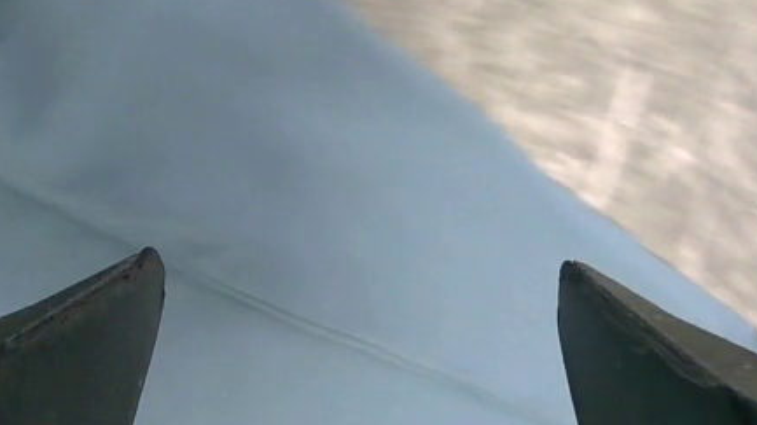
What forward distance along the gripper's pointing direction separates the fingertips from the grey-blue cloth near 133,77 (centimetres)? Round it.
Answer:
11 centimetres
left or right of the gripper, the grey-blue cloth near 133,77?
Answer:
Left
